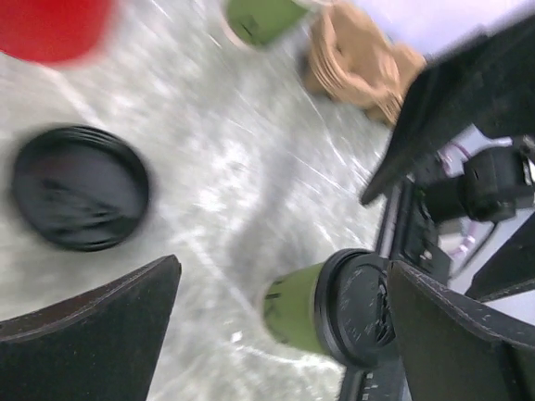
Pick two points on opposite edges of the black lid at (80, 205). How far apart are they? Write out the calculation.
Real size ≈ 9.0 cm
Edge pixels: (80, 126), (80, 250)
Apparent size = 250 − 126 = 124 px
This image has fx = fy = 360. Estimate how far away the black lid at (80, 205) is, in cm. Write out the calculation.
Depth = focal length × real size ÷ apparent size = 360 × 9.0 ÷ 124 = 26.1 cm
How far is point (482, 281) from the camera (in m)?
0.216
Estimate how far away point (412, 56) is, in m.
0.481
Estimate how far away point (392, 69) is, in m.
0.439
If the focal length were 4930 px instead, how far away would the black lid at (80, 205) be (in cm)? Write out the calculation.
Depth = focal length × real size ÷ apparent size = 4930 × 9.0 ÷ 124 = 357.8 cm
